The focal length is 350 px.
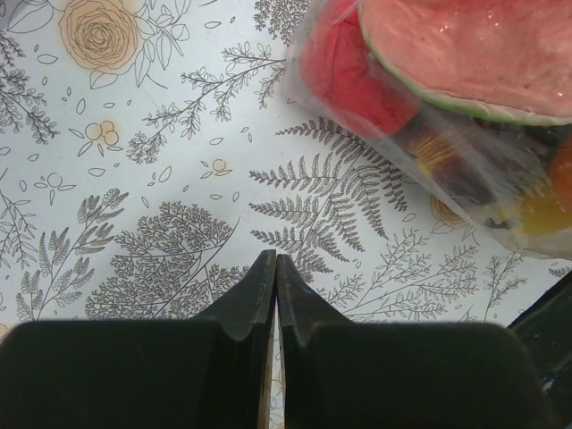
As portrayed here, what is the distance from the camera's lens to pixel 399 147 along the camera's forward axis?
0.168m

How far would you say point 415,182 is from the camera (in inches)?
8.98

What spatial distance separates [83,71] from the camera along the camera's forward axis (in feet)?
0.614

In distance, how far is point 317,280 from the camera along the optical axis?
0.780 ft

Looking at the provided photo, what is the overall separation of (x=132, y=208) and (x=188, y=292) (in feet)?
0.210

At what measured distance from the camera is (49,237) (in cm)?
20.8

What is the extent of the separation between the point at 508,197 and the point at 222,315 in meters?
0.144

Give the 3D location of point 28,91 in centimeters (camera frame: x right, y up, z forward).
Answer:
(-13.5, 6.8, 18.6)

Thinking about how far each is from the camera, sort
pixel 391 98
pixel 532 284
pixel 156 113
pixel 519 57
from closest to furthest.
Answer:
pixel 519 57, pixel 391 98, pixel 156 113, pixel 532 284

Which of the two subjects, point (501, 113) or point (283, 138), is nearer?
point (501, 113)

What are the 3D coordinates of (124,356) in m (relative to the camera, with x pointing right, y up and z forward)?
(-0.014, -0.012, 0.031)

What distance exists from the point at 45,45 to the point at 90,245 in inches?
4.41

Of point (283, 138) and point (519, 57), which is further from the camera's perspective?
point (283, 138)

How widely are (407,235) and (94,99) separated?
0.210 m

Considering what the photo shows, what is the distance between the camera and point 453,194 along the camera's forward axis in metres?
0.178

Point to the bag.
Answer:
(447, 116)

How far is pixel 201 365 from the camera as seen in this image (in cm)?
3.1

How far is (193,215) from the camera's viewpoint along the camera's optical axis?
0.707 ft
